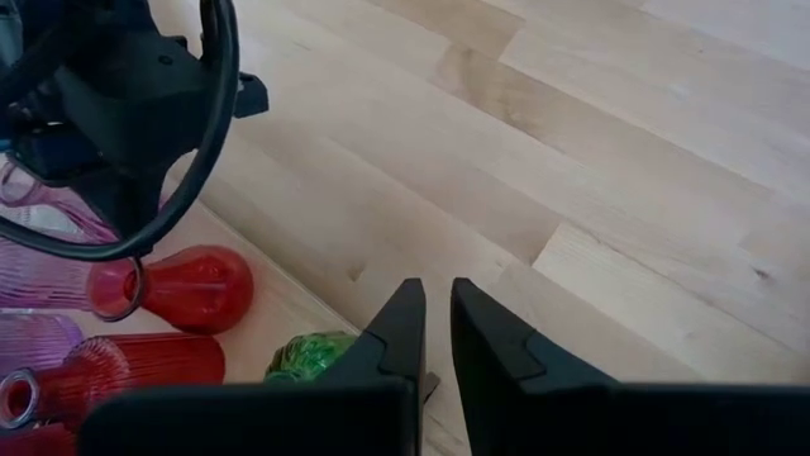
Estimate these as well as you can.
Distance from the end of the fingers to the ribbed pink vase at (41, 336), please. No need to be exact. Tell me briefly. 38 centimeters in a straight line.
